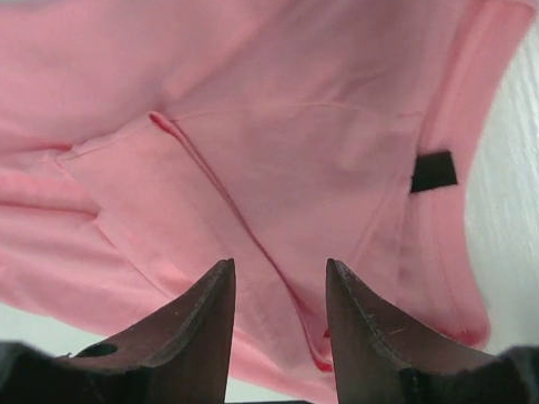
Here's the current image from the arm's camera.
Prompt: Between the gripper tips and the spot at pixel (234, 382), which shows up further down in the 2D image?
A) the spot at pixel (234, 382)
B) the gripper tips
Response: A

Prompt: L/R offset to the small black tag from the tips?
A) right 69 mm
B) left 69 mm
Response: A

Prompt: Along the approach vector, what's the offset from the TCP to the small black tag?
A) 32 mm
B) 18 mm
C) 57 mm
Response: C

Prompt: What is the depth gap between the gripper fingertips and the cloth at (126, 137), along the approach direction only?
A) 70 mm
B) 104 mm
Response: B

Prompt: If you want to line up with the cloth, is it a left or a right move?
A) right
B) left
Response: B

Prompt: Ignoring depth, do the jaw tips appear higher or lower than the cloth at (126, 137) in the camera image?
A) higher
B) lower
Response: B

